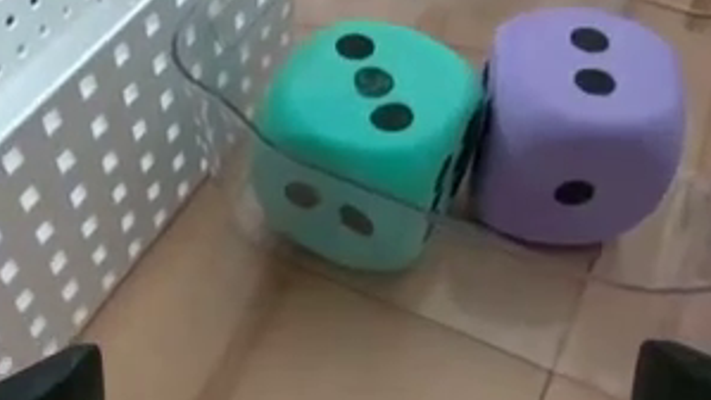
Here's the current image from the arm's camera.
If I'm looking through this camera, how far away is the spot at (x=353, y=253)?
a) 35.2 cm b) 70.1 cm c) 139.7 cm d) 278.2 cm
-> a
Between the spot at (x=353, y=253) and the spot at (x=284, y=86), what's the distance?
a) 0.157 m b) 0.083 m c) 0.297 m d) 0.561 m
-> b
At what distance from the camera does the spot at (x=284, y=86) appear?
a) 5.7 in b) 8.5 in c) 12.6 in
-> c
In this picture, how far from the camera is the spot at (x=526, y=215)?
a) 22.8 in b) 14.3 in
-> b
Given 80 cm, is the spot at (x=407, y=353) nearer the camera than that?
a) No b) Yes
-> b
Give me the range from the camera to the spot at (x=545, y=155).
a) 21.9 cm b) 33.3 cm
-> b
